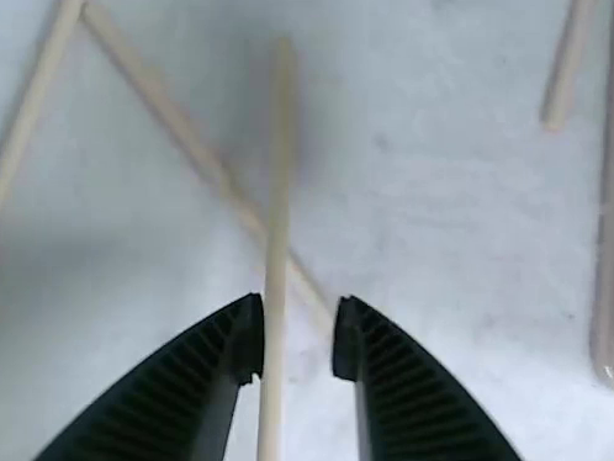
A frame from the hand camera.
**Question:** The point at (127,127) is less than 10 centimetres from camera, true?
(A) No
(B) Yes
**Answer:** (A)

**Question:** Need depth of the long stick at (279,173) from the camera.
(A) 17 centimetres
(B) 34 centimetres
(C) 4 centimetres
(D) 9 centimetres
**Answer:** (A)

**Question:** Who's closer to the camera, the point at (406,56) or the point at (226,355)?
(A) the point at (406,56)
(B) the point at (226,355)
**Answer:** (B)

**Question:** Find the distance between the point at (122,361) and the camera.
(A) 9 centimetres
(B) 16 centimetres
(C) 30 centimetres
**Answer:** (B)

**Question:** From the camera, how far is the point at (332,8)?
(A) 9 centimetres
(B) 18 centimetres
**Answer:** (B)

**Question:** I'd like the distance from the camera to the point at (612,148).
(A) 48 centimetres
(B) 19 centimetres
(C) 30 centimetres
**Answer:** (B)

